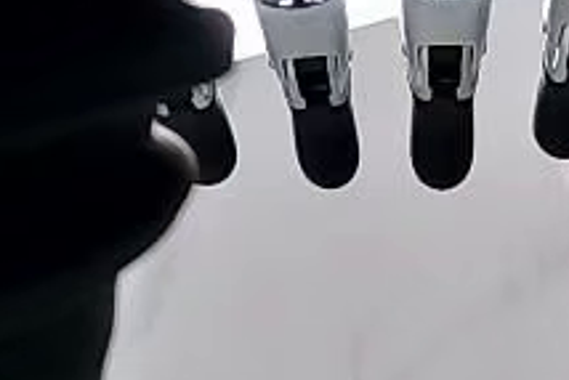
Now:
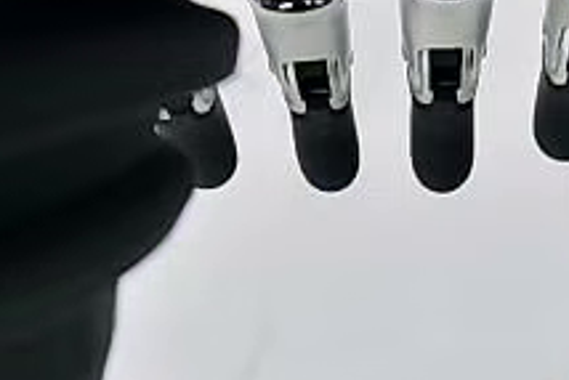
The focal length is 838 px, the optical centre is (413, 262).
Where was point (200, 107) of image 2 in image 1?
on the gripper
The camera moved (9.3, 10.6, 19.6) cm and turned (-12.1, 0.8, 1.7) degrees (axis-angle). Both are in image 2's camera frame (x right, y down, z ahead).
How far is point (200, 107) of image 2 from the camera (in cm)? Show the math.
In image 1: it moves with the camera, so can't triangulate
Depth by eye ≈ 16.5 cm
